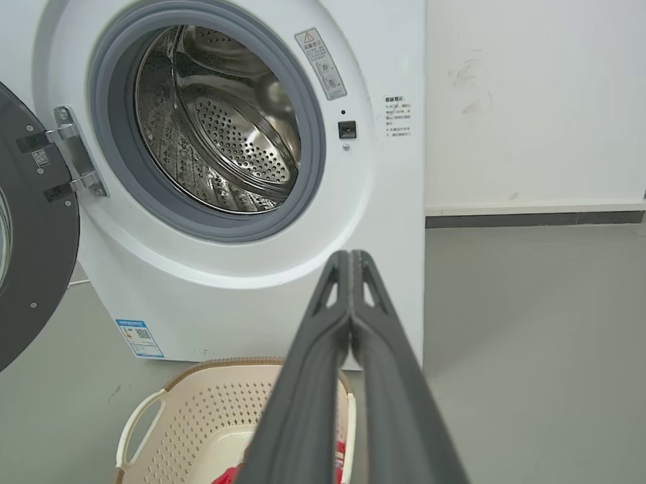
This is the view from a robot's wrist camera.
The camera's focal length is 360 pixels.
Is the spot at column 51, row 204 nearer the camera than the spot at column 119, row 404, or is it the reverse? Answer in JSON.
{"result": "spot at column 51, row 204"}
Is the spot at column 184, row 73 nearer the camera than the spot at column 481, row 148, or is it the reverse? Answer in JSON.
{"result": "spot at column 184, row 73"}
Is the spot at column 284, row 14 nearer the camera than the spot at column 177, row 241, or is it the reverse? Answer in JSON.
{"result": "spot at column 284, row 14"}
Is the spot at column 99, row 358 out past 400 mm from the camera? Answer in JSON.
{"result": true}
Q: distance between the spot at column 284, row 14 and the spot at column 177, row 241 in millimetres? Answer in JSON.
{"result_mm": 385}
